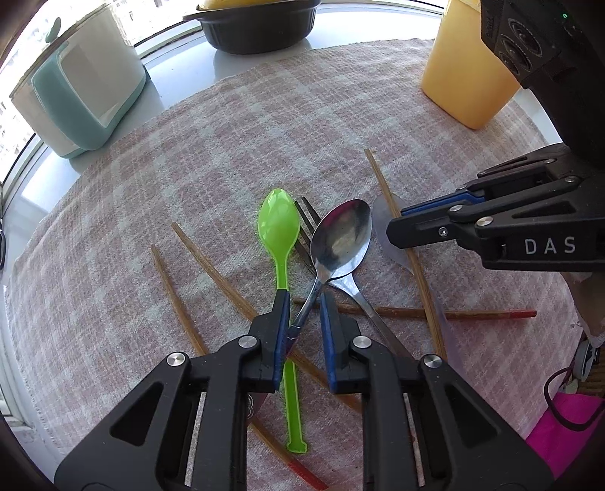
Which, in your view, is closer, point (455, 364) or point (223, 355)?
point (223, 355)

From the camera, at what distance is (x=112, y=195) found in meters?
0.155

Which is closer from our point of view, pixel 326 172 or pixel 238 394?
pixel 238 394

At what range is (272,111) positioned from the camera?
18.3 centimetres

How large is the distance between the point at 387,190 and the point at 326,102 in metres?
0.102

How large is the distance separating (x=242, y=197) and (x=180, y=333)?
0.333 feet

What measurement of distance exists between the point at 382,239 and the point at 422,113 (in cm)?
15.1

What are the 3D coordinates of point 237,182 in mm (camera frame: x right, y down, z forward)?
(-47, -40, 159)

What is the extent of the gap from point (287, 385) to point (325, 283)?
0.067 meters

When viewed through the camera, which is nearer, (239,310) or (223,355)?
(223,355)

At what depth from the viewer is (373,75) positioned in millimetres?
208

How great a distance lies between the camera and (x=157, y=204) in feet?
0.502

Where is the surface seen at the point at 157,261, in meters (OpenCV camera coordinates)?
(-0.099, 0.016, 0.137)

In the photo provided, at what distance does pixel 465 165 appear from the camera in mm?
174

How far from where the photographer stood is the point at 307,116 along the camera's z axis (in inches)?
7.12

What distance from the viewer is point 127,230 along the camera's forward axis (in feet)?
0.480

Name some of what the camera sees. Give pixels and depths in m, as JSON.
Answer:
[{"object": "checked cloth", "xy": [234, 124], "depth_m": 0.177}, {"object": "metal spoon", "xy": [342, 236], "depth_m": 0.143}, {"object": "fork", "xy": [312, 212], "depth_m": 0.145}]

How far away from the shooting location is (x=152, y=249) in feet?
0.457
